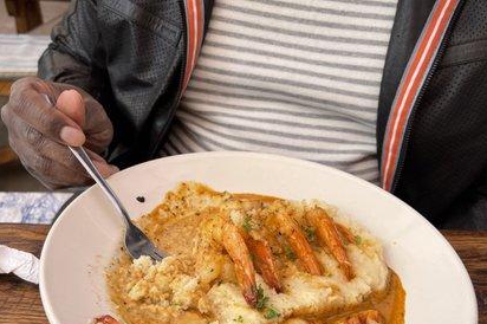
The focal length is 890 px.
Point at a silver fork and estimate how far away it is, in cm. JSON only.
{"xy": [131, 229], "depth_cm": 67.1}
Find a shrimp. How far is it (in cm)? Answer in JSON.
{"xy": [240, 261], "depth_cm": 63.1}
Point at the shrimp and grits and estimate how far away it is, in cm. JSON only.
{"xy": [253, 293], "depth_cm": 61.3}
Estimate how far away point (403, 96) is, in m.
0.785
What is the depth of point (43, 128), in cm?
67.8
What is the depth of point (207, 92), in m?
0.854
